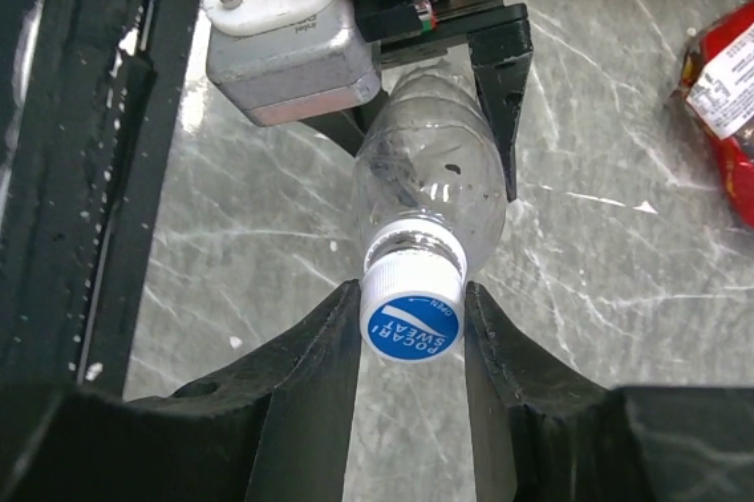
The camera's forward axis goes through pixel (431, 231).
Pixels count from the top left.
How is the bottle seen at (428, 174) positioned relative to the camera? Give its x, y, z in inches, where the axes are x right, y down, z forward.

0.0, -0.7, 6.8

